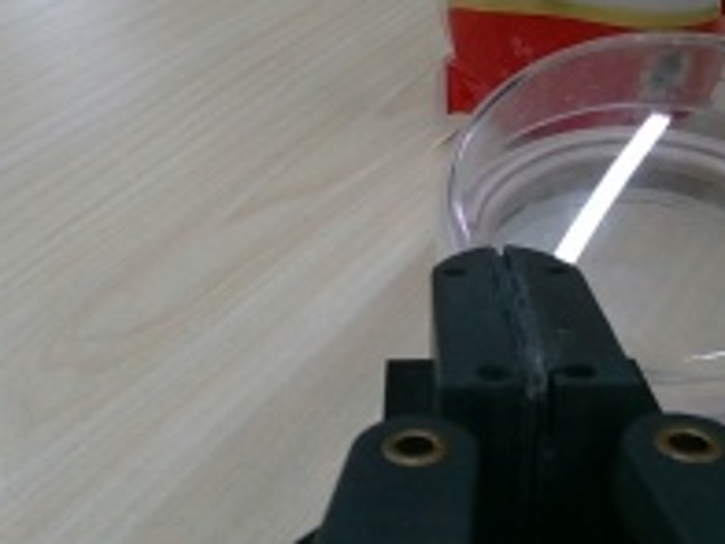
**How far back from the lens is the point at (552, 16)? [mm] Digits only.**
269

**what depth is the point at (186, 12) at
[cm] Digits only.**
42.5

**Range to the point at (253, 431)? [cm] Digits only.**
23.7

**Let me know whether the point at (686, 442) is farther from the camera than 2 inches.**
yes

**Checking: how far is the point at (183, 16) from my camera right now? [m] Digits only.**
0.424

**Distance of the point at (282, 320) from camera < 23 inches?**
yes

